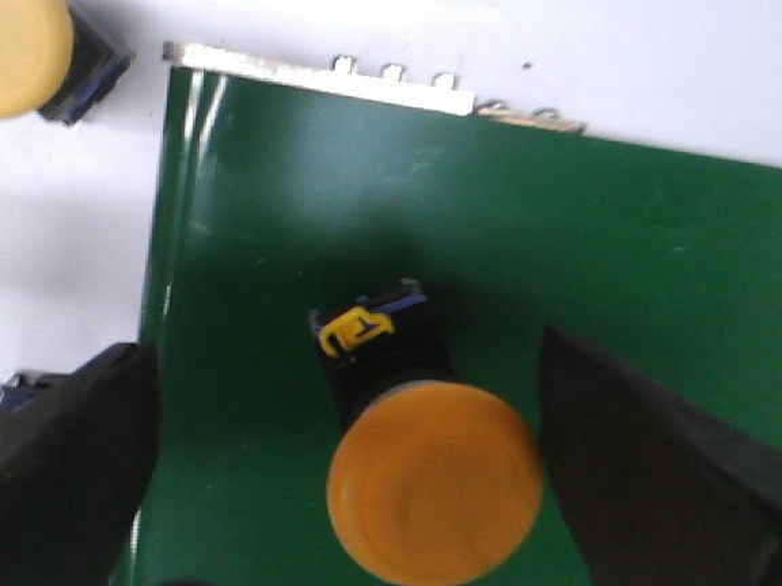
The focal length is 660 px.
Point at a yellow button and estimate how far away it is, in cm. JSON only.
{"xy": [436, 484], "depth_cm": 11.0}
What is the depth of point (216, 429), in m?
0.183
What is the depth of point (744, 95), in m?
0.257
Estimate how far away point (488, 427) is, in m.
0.111
